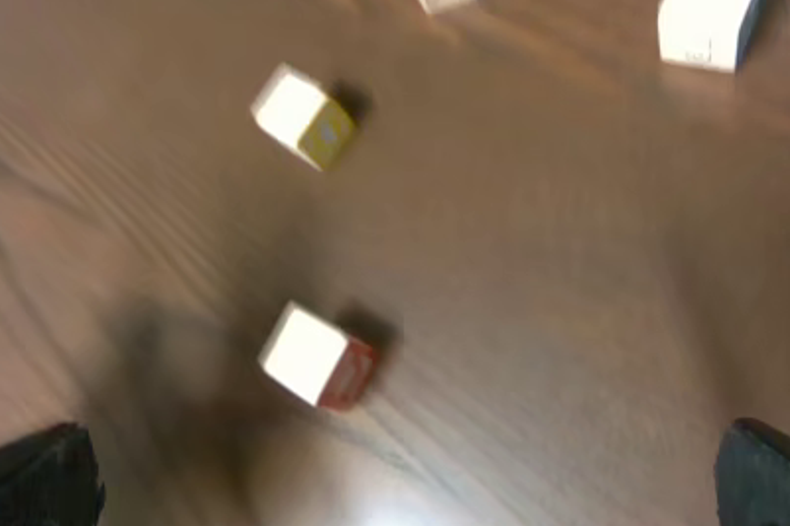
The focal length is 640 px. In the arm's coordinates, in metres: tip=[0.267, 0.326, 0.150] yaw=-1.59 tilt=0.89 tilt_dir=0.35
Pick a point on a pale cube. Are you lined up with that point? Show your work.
Pale cube: pixel (314, 359)
Where the gripper would land if lowered vertically: (576, 489)
Gap right in the image ~ -0.094 m
Gap up in the image ~ 0.048 m
Image right, in the arm's axes = (cos(yaw), sin(yaw)) = (cos(-1.59), sin(-1.59)) = (-0.019, -1.000)
Image up, in the arm's axes = (-sin(yaw), cos(yaw)) = (1.000, -0.019)
Move = gap right * image right + gap up * image up = -0.094 * (-0.019, -1.000) + 0.048 * (1.000, -0.019) = (0.050, 0.093) m
Goal = tip + move = (0.267, 0.326) + (0.050, 0.093) = (0.317, 0.419) m
Length of the move = sqrt(0.050**2 + 0.093**2) = 0.106 m
Lined up (within 0.02 m)? 0.106 >= 0.02, so no
